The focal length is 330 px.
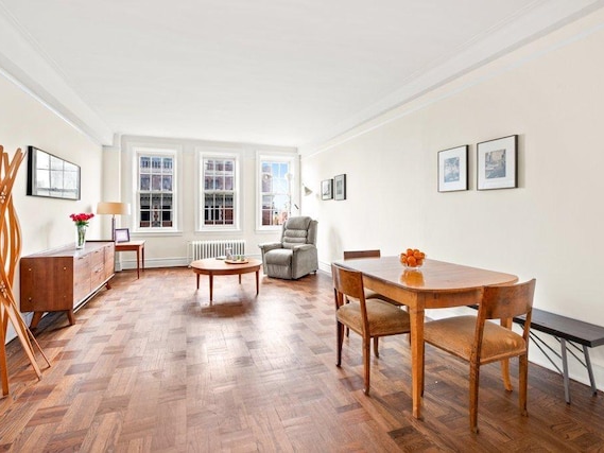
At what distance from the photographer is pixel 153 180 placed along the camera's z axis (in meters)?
6.94

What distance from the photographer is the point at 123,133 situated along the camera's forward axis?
6376mm

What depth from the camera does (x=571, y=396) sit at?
2245 mm

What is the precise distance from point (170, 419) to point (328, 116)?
4.67 metres

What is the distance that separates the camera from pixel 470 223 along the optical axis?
132 inches

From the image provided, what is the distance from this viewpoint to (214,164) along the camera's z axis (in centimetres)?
737

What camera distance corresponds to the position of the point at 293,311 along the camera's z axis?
399 centimetres

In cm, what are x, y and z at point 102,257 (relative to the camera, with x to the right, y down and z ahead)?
(-273, 42, 443)

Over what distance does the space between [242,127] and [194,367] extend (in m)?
4.56

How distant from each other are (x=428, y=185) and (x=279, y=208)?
14.6ft

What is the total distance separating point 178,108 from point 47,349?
3.58m

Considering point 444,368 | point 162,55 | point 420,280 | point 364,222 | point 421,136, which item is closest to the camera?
point 420,280

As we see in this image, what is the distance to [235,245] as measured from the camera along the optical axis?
7.24 metres

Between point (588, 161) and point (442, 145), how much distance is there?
4.78ft

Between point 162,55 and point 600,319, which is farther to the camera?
point 162,55

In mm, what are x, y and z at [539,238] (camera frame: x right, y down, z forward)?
(1921, 94, 2725)

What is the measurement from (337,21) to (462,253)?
98.5 inches

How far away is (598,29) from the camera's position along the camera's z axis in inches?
91.6

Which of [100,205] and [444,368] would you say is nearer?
[444,368]

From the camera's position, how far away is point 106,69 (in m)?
3.60

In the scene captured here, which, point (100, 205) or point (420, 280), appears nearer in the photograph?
point (420, 280)

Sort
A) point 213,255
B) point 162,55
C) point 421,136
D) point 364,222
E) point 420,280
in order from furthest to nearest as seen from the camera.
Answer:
point 213,255, point 364,222, point 421,136, point 162,55, point 420,280

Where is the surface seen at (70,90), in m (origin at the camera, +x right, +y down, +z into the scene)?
(-2.92, -1.71, 4.08)
